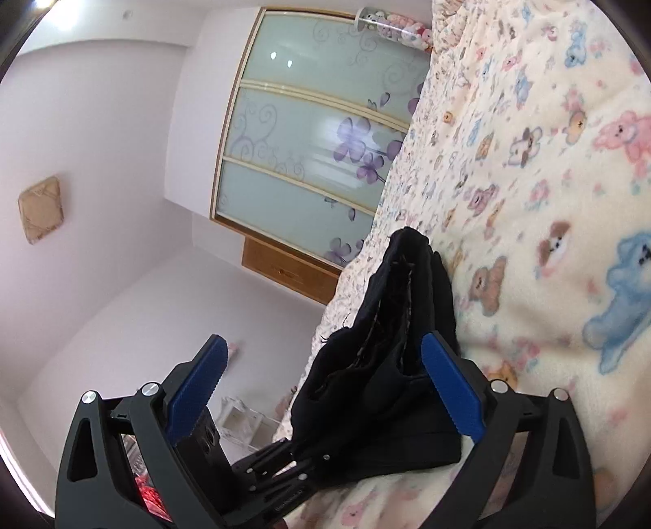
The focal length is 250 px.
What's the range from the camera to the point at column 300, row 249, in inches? 107.7 inches.
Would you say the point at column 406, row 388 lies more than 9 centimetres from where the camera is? Yes.
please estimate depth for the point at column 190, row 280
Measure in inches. 127.9 inches.
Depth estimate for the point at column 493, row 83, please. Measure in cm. 19.1 centimetres.
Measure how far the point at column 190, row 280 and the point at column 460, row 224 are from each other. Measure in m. 3.679 metres.
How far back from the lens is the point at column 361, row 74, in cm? 166.1 centimetres.
